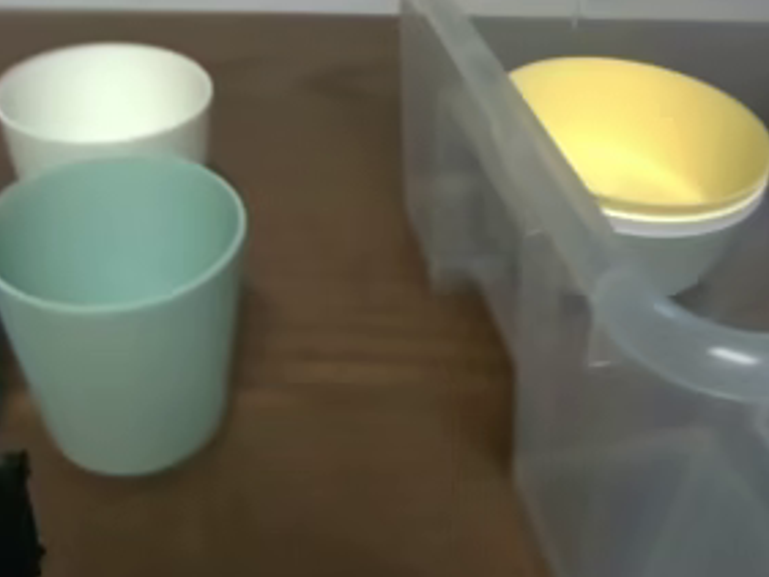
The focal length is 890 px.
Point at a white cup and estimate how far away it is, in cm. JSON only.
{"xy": [91, 102], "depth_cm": 35.9}
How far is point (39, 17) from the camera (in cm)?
57.4
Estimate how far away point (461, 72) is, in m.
0.257
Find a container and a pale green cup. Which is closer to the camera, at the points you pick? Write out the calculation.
Container: pixel (718, 406), depth: about 17.9 cm
Pale green cup: pixel (116, 233), depth: about 30.5 cm
Compare the depths: 17.9 < 30.5
Answer: container
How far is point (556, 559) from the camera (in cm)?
26.0
